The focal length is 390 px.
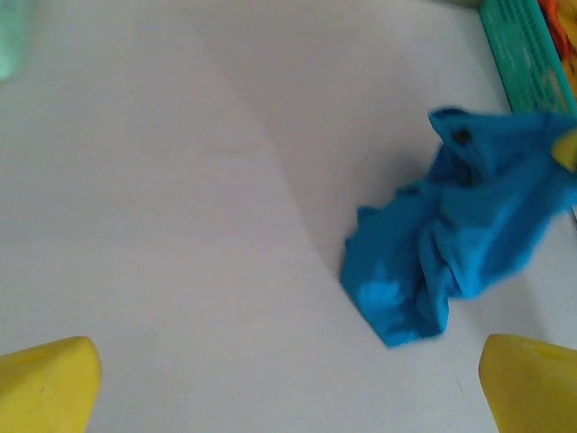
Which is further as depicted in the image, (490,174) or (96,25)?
(96,25)

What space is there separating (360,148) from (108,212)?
309 mm

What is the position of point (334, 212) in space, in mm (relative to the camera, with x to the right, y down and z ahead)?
(54, -5, 459)

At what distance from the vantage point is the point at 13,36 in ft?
1.146

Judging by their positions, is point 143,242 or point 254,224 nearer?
point 143,242

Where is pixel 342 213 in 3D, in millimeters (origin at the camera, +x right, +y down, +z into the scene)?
(64, -4, 463)

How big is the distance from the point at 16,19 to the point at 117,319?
29.0 cm

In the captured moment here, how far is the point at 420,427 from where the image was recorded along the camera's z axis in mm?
418

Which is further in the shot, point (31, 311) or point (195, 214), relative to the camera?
point (195, 214)

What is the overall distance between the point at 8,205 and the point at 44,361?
0.336m

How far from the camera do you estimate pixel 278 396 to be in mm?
376

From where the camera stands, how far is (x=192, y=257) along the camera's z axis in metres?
0.386

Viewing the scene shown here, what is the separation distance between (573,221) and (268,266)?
50.9cm

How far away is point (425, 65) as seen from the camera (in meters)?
0.596

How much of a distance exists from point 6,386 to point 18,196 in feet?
1.130

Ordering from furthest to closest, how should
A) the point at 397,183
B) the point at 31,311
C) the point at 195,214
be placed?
the point at 397,183, the point at 195,214, the point at 31,311

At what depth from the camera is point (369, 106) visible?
1.736 ft

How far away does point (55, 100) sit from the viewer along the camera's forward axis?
38.4 cm

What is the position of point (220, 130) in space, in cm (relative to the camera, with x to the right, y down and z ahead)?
(-7.7, -9.7, 43.8)

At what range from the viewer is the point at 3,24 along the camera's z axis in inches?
12.92

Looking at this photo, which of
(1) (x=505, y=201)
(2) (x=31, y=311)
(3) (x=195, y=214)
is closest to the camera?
(2) (x=31, y=311)

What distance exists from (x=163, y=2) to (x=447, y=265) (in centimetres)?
44.7

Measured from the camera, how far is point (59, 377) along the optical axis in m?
0.079
